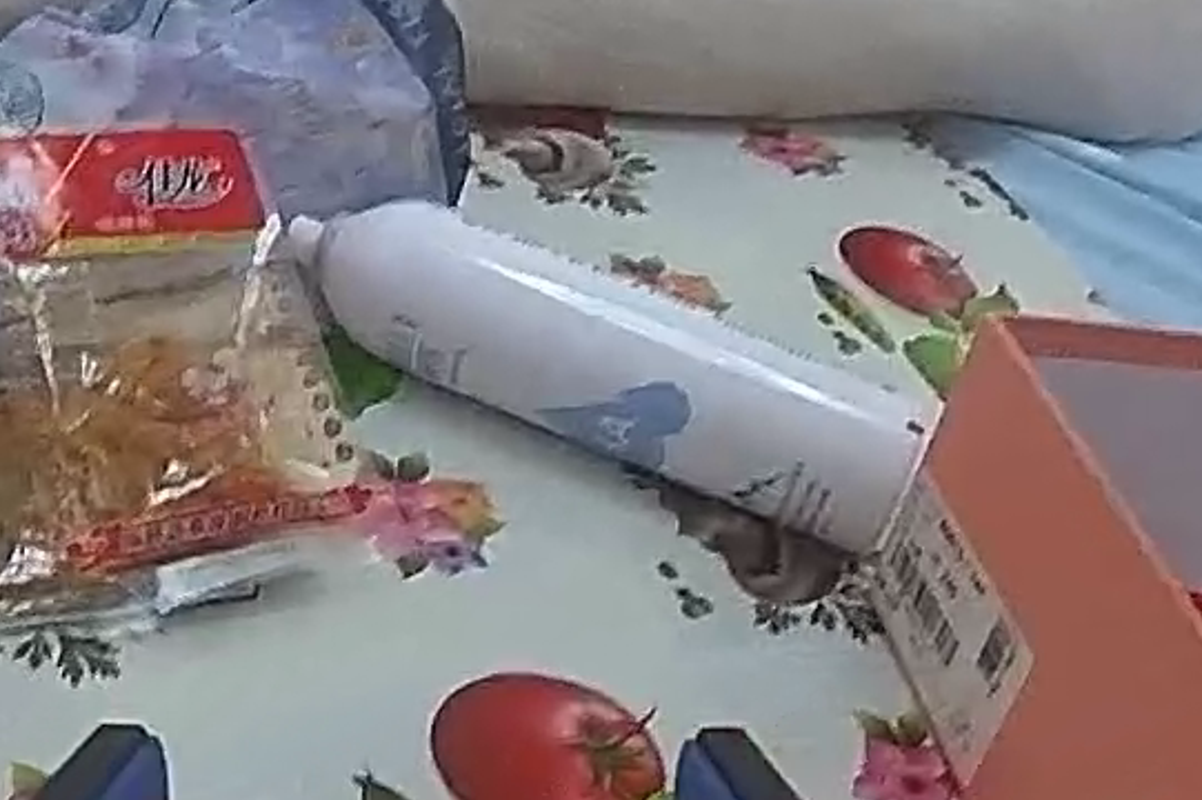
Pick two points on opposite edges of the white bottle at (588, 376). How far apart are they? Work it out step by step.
True size ≈ 5.6 cm
Edges: (564, 437), (626, 285)
Size in the image = sqrt((626 - 564)^2 + (437 - 285)^2) = 164 px
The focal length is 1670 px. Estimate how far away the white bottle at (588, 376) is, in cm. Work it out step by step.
Depth = focal length * true size / size in the image = 1670 * 5.6 / 164 = 57.0 cm
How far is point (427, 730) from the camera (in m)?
0.47
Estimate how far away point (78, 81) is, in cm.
56.7
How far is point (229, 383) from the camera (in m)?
0.52
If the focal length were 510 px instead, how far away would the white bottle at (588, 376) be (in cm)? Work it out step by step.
Depth = focal length * true size / size in the image = 510 * 5.6 / 164 = 17.4 cm
